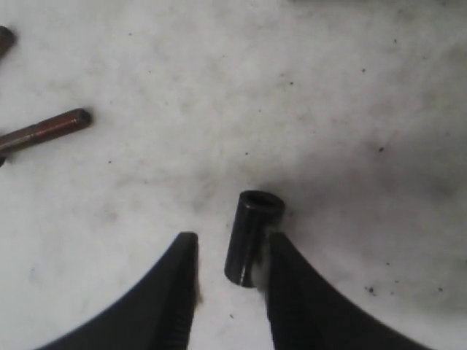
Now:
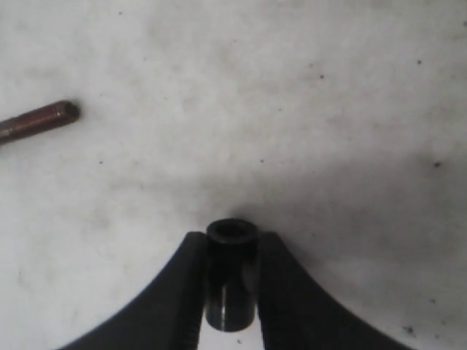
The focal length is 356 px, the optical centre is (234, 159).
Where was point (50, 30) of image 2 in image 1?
[69, 51]
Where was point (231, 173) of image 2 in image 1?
[221, 165]
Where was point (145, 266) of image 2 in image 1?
[147, 252]
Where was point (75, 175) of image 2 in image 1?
[86, 174]
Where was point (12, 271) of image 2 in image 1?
[24, 267]
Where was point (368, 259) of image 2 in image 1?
[334, 232]
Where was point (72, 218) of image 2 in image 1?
[82, 213]
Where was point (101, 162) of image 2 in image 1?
[110, 161]
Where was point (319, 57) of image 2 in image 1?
[289, 68]
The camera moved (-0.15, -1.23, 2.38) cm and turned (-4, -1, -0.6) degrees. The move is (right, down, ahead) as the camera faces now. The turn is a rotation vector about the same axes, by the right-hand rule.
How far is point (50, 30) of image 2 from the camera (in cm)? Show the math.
In image 1: (69, 51)
Lens distortion: small
With the camera's turn undone = (69, 51) rotated by (4, 1, 0.6) degrees = (74, 22)
Parallax in x = 74 - 50 = 24 px
Pixels from centre = 74 - 234 = -160 px
Depth = (focal length × move right - pixels from centre × move ahead) / parallax = (356 × (-0.15) - (-160) × 2.38) / 24 = (-53.4 - (-380.8)) / 24 = 327.4 / 24 = 13.6 cm
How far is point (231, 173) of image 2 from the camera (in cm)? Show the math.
In image 1: (221, 165)
Lens distortion: small
With the camera's turn undone = (221, 165) rotated by (4, 1, 0.6) degrees = (227, 140)
Parallax in y = 140 - 173 = -33 px
Pixels from centre = 140 - 159 = -19 px
Depth = (focal length × move down - pixels from centre × move ahead) / parallax = (356 × (-1.23) - (-19) × 2.38) / (-33) = (-437.88 - (-45.22)) / (-33) = -392.66 / (-33) = 11.9 cm
